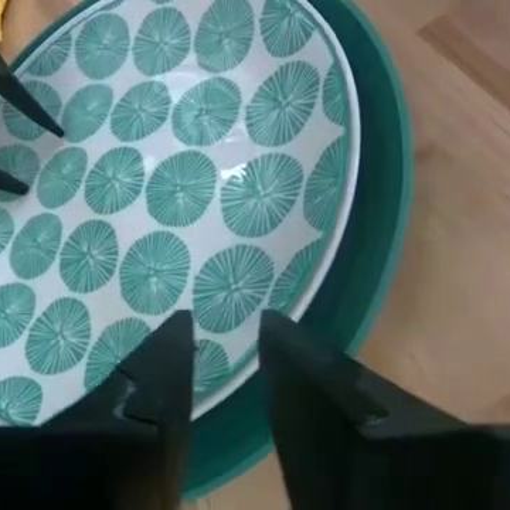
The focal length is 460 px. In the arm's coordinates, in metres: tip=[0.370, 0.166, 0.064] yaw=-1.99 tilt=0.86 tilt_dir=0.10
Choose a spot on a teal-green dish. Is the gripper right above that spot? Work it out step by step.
Teal-green dish: pixel (233, 441)
Going straight down, the gripper lands at: (334, 367)
Error right in the picture: about -0.023 m
Error up in the picture: about -0.025 m
Picture right, in the arm's axes = (cos(yaw), sin(yaw)) = (cos(-1.99), sin(-1.99)) = (-0.407, -0.913)
Picture up, in the arm's axes = (-sin(yaw), cos(yaw)) = (0.913, -0.407)
Move = error right * picture right + error up * picture up = -0.023 * (-0.407, -0.913) + (-0.025) * (0.913, -0.407) = (-0.013, 0.031) m
New position = tip + move = (0.370, 0.166) + (-0.013, 0.031) = (0.357, 0.197) m
Distance to move = sqrt((-0.013)^2 + 0.031^2) = 0.034 m
Lined up (within 0.02 m)? 0.034 >= 0.02, so no
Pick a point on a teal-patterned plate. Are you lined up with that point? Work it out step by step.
Teal-patterned plate: pixel (182, 211)
Going straight down, the gripper lands at: (334, 367)
Error right in the picture: about -0.053 m
Error up in the picture: about 0.068 m
Picture right, in the arm's axes = (cos(yaw), sin(yaw)) = (cos(-1.99), sin(-1.99)) = (-0.407, -0.913)
Picture up, in the arm's axes = (-sin(yaw), cos(yaw)) = (0.913, -0.407)
Move = error right * picture right + error up * picture up = -0.053 * (-0.407, -0.913) + 0.068 * (0.913, -0.407) = (0.084, 0.021) m
New position = tip + move = (0.370, 0.166) + (0.084, 0.021) = (0.454, 0.187) m
Distance to move = sqrt(0.084^2 + 0.021^2) = 0.087 m
Lined up (within 0.02 m)? 0.087 >= 0.02, so no
